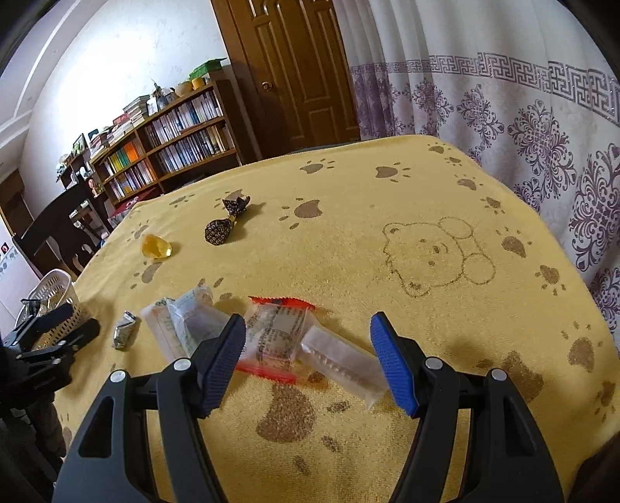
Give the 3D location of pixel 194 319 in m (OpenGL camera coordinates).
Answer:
(-0.092, -0.052, -0.173)

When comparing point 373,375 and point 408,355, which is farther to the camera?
point 373,375

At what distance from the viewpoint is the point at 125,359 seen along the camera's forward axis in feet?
0.61

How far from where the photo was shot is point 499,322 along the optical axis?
13.3 cm

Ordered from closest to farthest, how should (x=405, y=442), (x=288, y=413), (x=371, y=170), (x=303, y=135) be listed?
1. (x=405, y=442)
2. (x=288, y=413)
3. (x=371, y=170)
4. (x=303, y=135)

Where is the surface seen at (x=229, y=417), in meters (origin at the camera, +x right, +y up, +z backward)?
(-0.057, -0.117, -0.135)

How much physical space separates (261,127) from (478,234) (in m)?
1.73

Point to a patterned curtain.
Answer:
(523,101)

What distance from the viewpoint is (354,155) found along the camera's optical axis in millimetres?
410

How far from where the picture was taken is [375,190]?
305 mm

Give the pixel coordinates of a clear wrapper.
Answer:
(341, 366)

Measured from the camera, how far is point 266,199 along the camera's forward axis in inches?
14.07

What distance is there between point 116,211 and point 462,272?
2.46m

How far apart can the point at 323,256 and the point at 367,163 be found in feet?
0.74

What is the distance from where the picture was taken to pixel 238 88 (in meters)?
1.35

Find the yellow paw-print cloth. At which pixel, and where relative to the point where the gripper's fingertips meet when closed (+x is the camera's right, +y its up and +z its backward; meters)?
(426, 217), offset (0.130, 0.078, -0.111)

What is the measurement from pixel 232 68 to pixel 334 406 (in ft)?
6.17

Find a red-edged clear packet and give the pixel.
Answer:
(277, 337)

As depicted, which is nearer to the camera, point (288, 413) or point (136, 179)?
point (288, 413)

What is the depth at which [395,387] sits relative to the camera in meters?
0.08

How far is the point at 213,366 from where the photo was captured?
0.242 feet

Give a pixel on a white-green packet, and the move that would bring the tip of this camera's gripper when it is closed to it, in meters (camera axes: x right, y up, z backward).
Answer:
(180,321), offset (-0.106, -0.019, -0.041)
